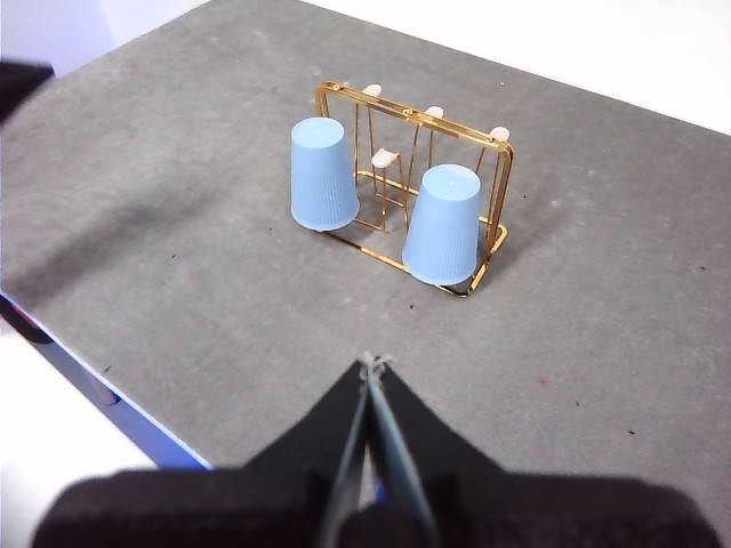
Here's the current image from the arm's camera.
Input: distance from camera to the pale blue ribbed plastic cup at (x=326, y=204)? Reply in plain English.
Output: The pale blue ribbed plastic cup at (x=326, y=204) appears at a camera distance of 55.8 centimeters.
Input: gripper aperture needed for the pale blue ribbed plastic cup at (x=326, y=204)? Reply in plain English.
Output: In reality, the pale blue ribbed plastic cup at (x=326, y=204) is 6.4 centimeters wide.
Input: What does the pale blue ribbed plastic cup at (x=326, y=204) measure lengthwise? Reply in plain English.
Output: Taking its longest dimension, the pale blue ribbed plastic cup at (x=326, y=204) measures about 12.1 centimeters.
